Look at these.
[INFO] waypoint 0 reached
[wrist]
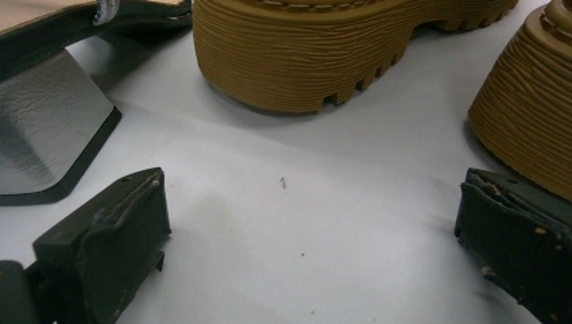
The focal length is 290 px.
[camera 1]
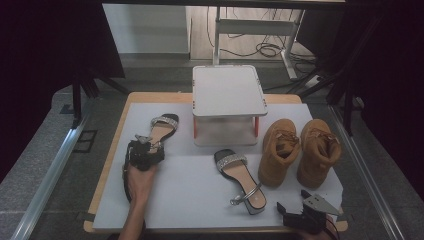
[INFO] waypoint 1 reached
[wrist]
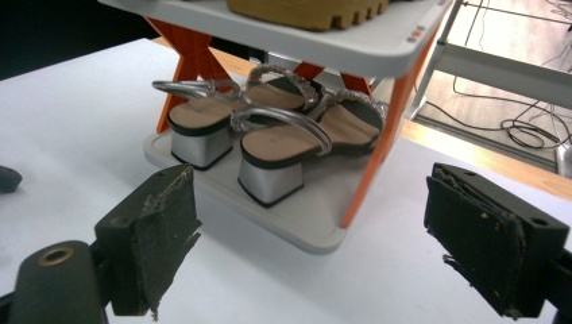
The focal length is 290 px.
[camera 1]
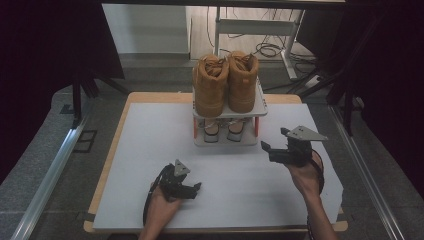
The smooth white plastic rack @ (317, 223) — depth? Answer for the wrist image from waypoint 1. The camera is 26.4cm from the smooth white plastic rack @ (317, 223).
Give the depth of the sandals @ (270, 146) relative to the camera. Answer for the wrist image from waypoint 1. It's 25.9cm away.
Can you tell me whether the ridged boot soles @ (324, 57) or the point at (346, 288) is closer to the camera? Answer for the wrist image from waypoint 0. the point at (346, 288)
